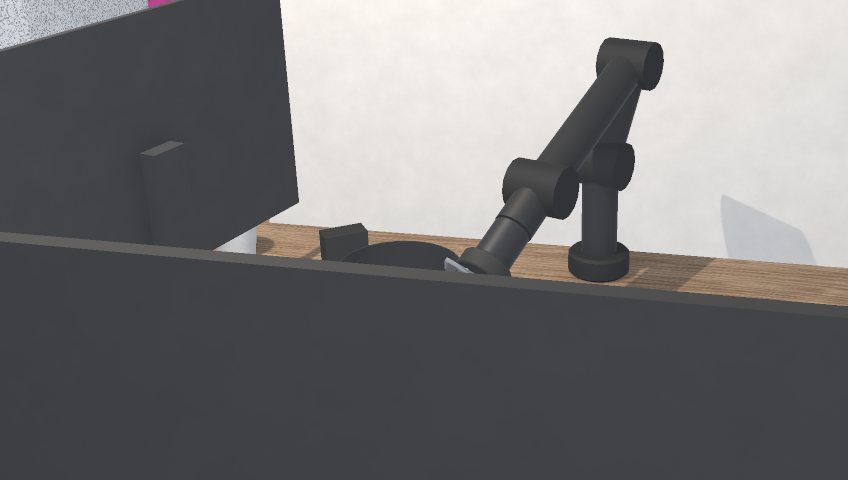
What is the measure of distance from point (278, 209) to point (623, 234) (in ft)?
2.128

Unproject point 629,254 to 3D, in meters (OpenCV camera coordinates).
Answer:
(0.306, 0.022, 1.644)

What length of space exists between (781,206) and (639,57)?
46.0 cm

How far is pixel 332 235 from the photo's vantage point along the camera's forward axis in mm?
1600

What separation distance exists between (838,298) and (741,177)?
0.364 meters

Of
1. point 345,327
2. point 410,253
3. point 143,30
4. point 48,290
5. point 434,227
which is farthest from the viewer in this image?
point 434,227

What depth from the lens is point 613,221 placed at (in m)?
1.615

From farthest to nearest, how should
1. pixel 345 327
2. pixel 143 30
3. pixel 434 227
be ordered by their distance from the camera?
pixel 434 227 → pixel 143 30 → pixel 345 327

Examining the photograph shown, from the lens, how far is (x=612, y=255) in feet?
5.355

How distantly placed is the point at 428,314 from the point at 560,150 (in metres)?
0.577

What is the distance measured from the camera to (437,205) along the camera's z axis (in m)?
2.046

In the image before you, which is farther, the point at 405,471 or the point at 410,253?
the point at 410,253

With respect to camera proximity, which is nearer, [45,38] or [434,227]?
[45,38]

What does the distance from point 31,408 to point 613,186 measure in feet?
2.779

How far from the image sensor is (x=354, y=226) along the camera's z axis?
5.339 ft

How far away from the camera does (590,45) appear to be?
6.054ft

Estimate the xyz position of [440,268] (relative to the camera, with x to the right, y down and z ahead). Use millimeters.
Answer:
(23, 40, 1553)

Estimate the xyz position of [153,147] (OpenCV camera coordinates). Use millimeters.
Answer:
(-345, -118, 1410)

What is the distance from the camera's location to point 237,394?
101.2 cm

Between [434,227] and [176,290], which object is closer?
[176,290]

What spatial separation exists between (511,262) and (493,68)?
24.75 inches

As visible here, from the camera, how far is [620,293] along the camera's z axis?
2.848ft

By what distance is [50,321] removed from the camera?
104.3 centimetres
